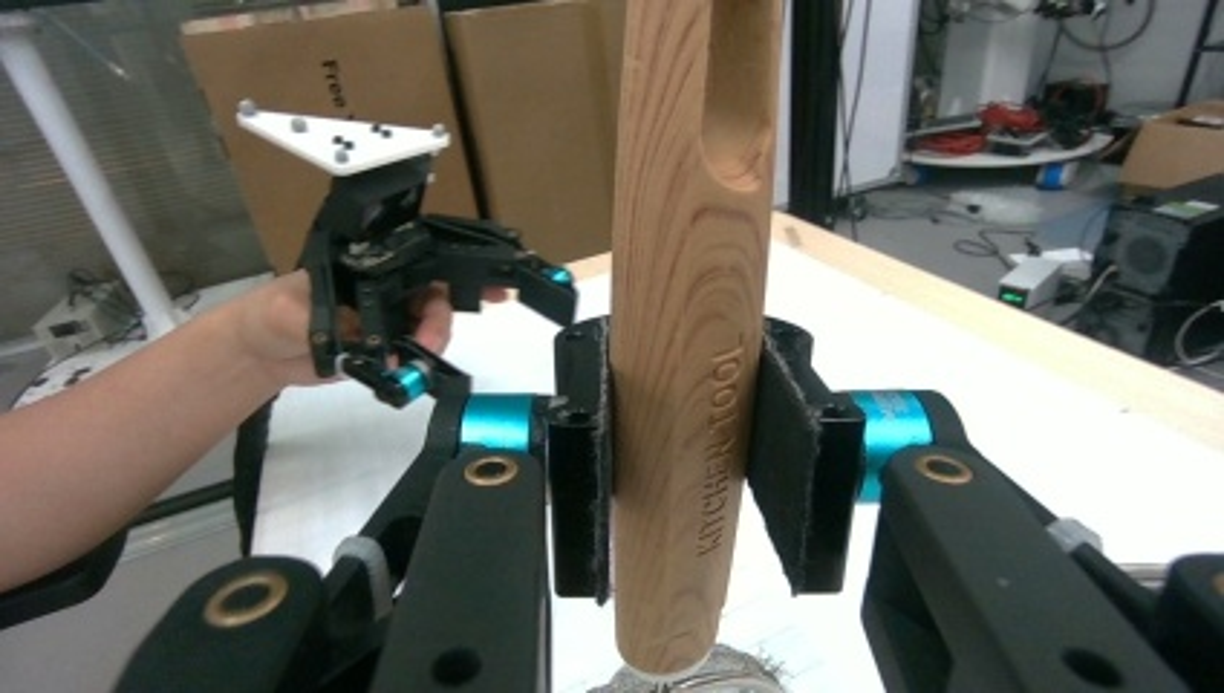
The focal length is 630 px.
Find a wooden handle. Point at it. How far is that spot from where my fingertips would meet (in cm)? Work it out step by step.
Where the fingertips would meet: at (661, 382), depth ≈ 11.2 cm
Wooden handle: at (700, 82), depth ≈ 7.4 cm
Forward = object depth - fingertip depth = 7.4 - 11.2 = -3.8 cm
Right of the fingertips ≈ 0.2 cm
Down from the fingertips ≈ -3.8 cm
Straight-line distance = sqrt(forward^2 + right^2 + down^2) = sqrt((-3.8)^2 + 0.2^2 + (-3.8)^2) = 5.4 cm
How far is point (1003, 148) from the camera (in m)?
2.544
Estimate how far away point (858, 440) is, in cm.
7.4
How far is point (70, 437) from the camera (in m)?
0.336
